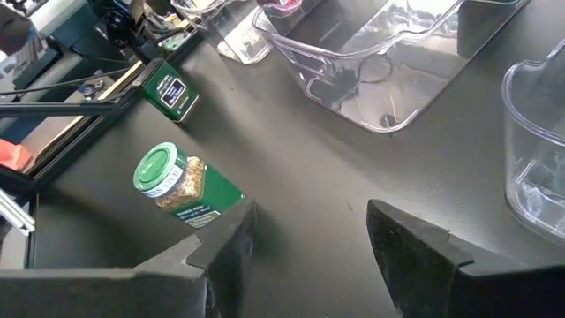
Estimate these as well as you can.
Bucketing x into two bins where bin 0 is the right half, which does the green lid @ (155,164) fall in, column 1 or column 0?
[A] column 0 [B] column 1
B
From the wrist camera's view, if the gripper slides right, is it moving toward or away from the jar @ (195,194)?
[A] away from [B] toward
A
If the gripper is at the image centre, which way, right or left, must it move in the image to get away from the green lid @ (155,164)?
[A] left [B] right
B
